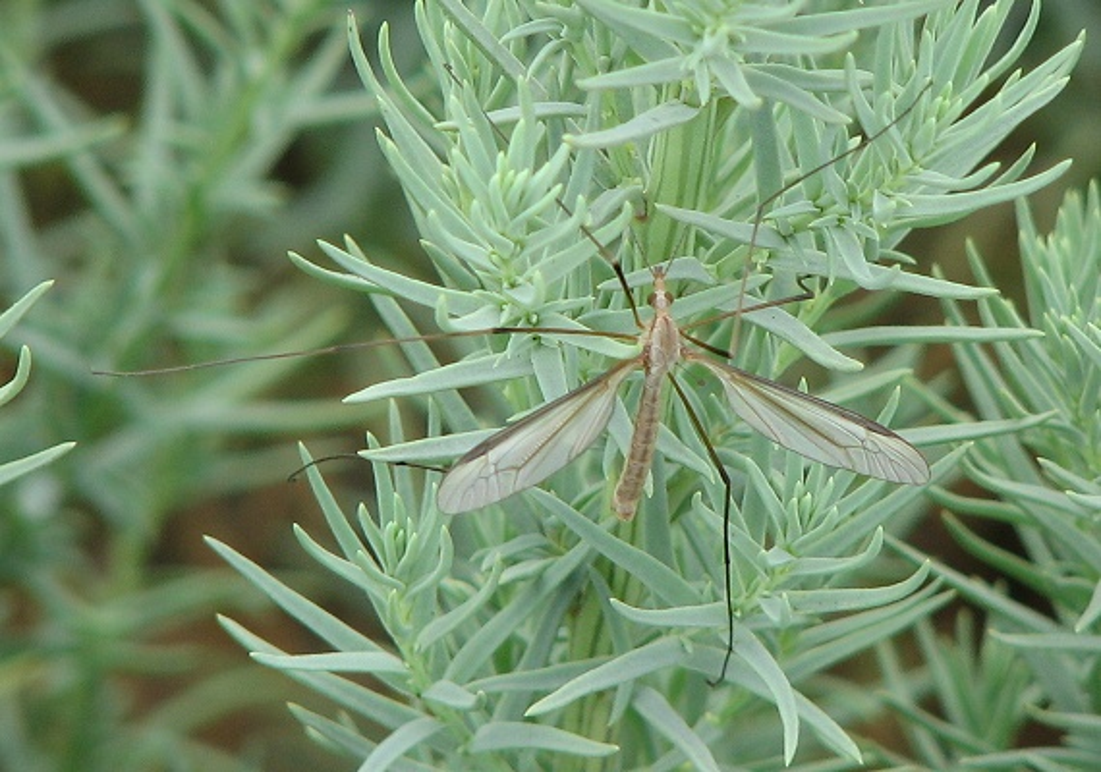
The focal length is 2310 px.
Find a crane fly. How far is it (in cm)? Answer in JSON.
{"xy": [655, 363], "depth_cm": 17.4}
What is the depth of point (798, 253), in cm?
17.3
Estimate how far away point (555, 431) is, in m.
0.171
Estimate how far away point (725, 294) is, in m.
0.174
